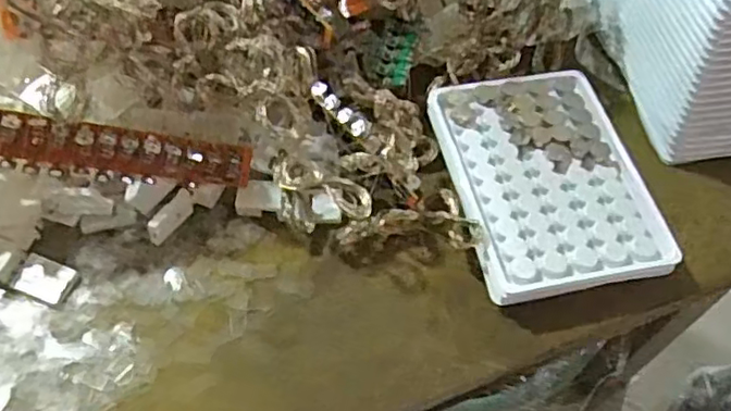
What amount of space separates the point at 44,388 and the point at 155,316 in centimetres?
5.5

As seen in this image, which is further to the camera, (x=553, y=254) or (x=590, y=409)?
(x=590, y=409)

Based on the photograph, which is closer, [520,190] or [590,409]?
[520,190]

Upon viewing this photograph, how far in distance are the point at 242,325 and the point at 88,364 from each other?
0.231 ft

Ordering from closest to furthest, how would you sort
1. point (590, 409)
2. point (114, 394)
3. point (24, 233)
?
1. point (114, 394)
2. point (24, 233)
3. point (590, 409)

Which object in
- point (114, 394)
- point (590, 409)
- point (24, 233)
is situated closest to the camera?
point (114, 394)

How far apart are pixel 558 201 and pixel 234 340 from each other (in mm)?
177

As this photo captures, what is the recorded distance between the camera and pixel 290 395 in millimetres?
302

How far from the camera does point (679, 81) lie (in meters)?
0.36

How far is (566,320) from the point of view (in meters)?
0.33

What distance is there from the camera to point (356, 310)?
1.067ft

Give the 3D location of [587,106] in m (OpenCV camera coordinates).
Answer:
(0.128, -0.057, 0.389)

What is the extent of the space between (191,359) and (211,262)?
51 mm

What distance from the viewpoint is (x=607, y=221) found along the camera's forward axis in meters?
0.34

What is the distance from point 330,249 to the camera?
0.35 m

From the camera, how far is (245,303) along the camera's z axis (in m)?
0.33

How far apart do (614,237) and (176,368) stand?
0.724 ft

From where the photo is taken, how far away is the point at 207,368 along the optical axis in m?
0.31

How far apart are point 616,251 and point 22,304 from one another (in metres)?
0.29

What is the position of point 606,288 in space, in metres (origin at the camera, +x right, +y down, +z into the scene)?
(0.118, 0.041, 0.331)

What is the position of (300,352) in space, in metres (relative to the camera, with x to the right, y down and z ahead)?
(-0.030, 0.068, 0.313)

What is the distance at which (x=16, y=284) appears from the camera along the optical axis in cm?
32.4
